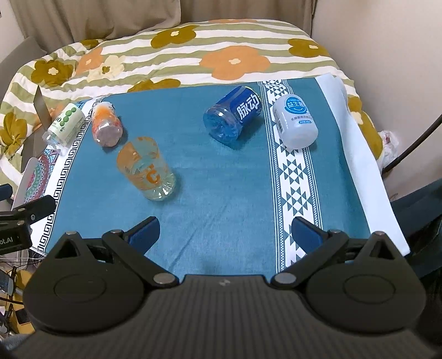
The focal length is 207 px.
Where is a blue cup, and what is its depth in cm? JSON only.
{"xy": [233, 115], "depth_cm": 29.9}
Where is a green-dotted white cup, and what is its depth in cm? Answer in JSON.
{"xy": [64, 126], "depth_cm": 34.0}
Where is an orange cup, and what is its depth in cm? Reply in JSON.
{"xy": [106, 126], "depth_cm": 31.8}
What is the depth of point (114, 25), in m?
1.116
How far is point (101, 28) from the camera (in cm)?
110.3
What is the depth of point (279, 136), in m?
0.345
